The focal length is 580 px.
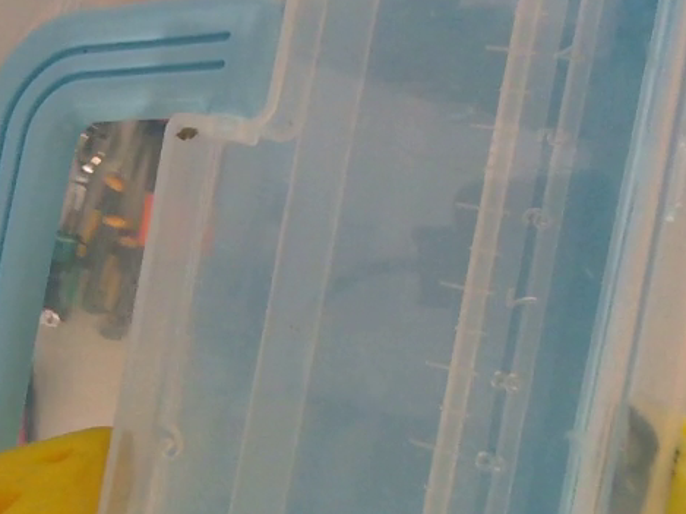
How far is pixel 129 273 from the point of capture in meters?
0.35

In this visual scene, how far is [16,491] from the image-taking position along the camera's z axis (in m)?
0.07

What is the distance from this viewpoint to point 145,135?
0.36 m

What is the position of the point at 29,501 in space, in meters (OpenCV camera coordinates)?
(-0.038, 0.029, 0.070)

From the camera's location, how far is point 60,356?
390mm

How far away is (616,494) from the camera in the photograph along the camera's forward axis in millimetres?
70

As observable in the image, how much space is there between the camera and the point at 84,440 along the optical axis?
0.08 m

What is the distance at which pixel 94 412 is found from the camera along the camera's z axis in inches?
14.28

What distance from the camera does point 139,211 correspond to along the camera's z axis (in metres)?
0.35

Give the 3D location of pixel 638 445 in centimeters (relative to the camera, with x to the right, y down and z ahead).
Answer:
(3.9, 2.5, 7.7)

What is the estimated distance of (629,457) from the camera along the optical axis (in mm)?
76

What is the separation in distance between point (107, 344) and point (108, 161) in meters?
0.12

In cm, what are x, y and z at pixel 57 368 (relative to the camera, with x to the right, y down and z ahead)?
(-19.2, 7.5, 39.1)
